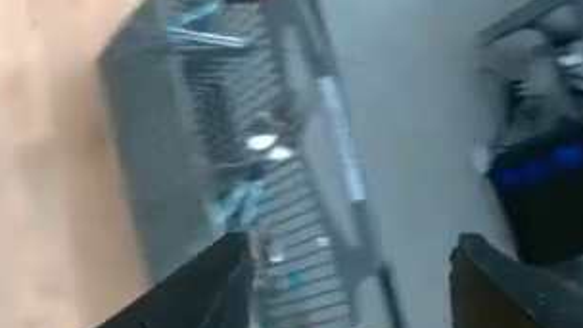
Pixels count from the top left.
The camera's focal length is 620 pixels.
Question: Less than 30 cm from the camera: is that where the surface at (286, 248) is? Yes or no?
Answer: No.

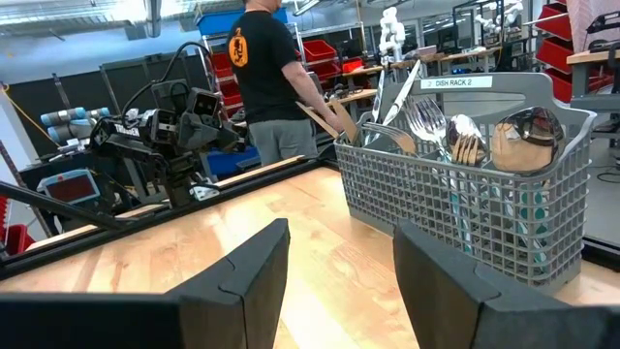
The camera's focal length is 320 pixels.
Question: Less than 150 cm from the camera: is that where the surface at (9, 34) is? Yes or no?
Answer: No.

